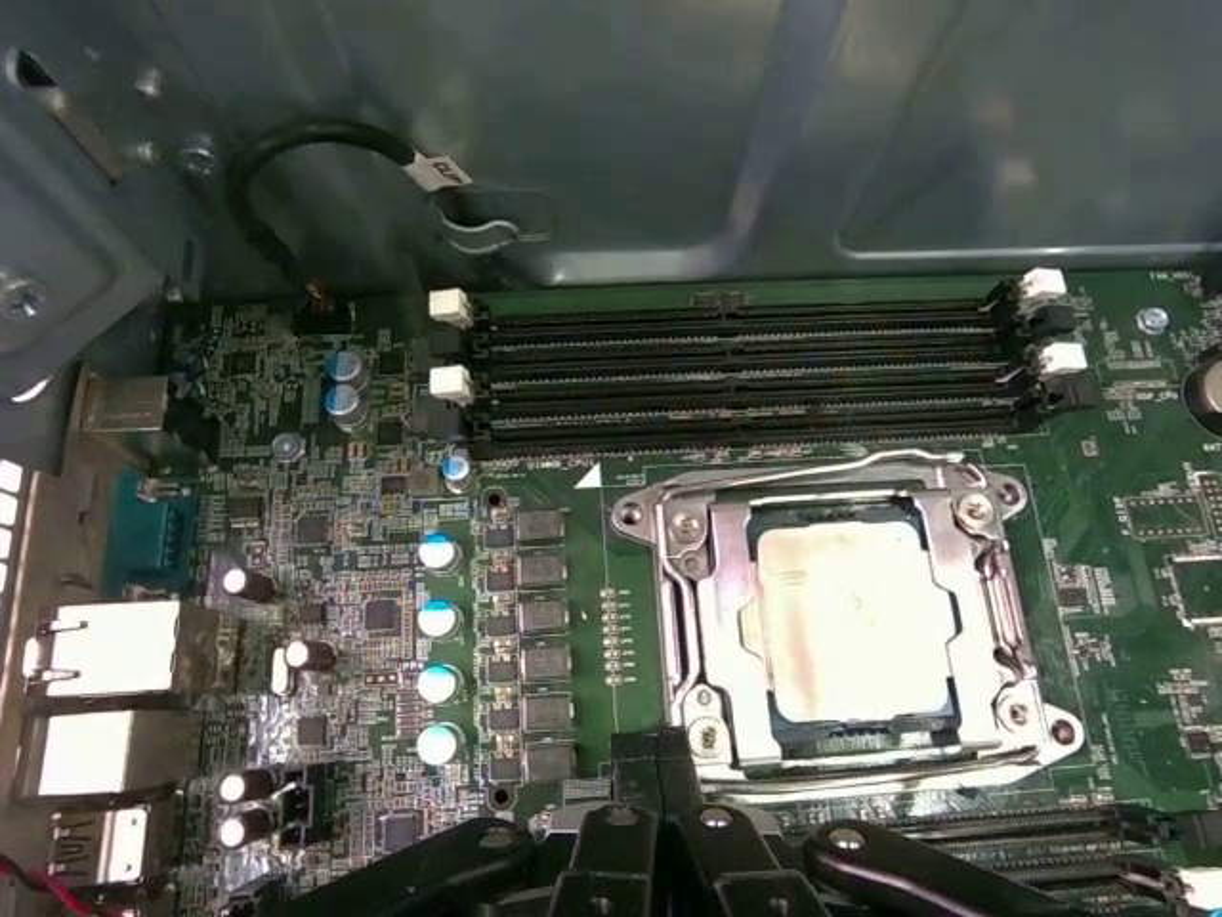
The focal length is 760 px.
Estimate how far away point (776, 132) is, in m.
0.155
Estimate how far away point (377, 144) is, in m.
0.147
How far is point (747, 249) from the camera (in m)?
0.194
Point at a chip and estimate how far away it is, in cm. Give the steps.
Location: (537, 524)
Edges: (516, 526), (564, 526)
Apparent size = 564 - 516 = 48 px
True size ≈ 1.1 cm
Distance = focal length * true size / apparent size = 760 * 1.1 / 48 = 17.4 cm
